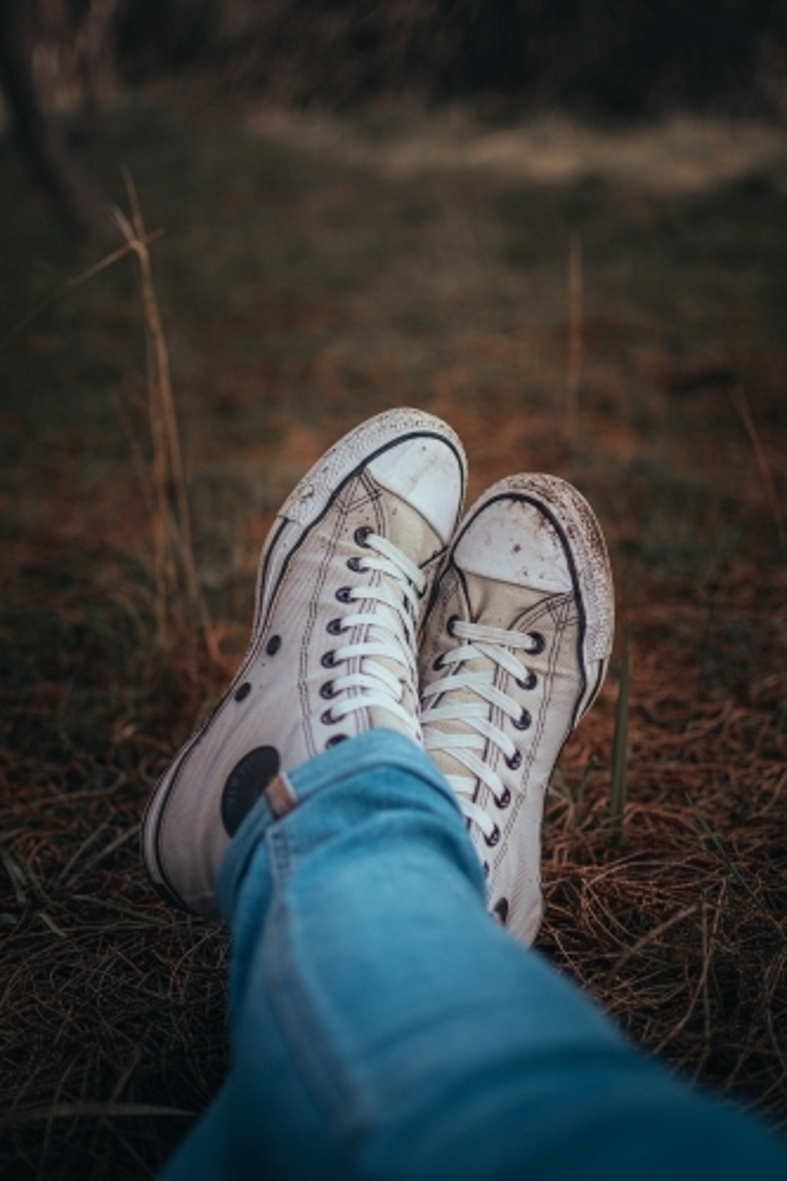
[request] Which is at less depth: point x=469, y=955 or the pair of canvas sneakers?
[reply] point x=469, y=955
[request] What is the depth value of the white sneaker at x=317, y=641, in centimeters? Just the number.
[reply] 63.9
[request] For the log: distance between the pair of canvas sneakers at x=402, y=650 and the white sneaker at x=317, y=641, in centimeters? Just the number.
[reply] 4.0
